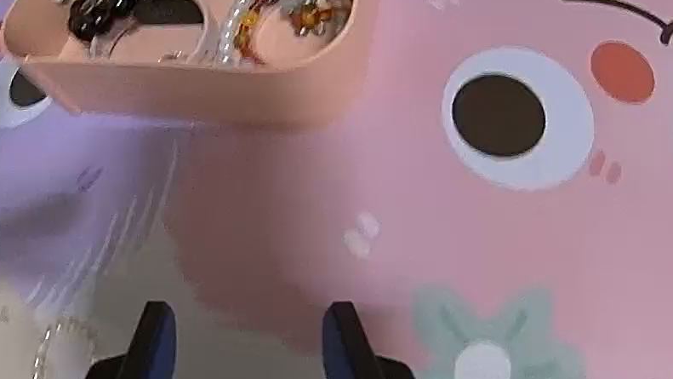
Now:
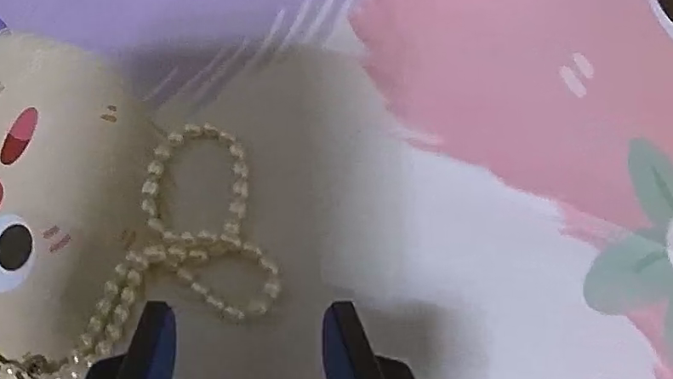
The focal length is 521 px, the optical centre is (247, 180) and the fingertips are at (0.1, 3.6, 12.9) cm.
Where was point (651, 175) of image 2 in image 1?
[438, 316]
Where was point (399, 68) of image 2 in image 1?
[204, 258]
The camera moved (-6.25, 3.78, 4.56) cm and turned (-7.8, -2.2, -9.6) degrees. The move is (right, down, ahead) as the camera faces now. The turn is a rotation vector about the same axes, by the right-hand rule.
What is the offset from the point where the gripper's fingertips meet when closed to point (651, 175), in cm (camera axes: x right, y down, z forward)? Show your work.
Same point in image 1: (438, 316)
Lens distortion: too large to triangulate
Estimated depth ≈ 13.2 cm
Right of the camera ≈ 13.1 cm
Down from the camera ≈ -0.2 cm
From the fingertips = (right, down, depth) - fingertips = (13.1, -0.2, 13.2) - (0.1, 3.6, 12.9) = (13.0, -3.8, 0.3) cm
Between the fingers? no
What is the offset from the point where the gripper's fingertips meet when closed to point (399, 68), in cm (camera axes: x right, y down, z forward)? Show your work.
Same point in image 1: (204, 258)
Lens distortion: small
Corrected for the turn = (204, 258) rotated by (7.8, 2.2, 9.6) degrees = (218, 180)
Disparity in x = 218 - 399 = -181 px
Pixels from centre = 218 - 247 = -29 px
Depth = (focal length * move right - pixels from centre * move ahead) / disparity = (521 * (-6.25) - (-29) * 4.56) / (-181) = (-3256.25 - (-132.24)) / (-181) = -3124.01 / (-181) = 17.3 cm
Right of the camera ≈ 5.3 cm
Down from the camera ≈ -3.9 cm
From the fingertips = (right, down, depth) - fingertips = (5.3, -3.9, 17.3) - (0.1, 3.6, 12.9) = (5.2, -7.5, 4.4) cm
Between the fingers? no
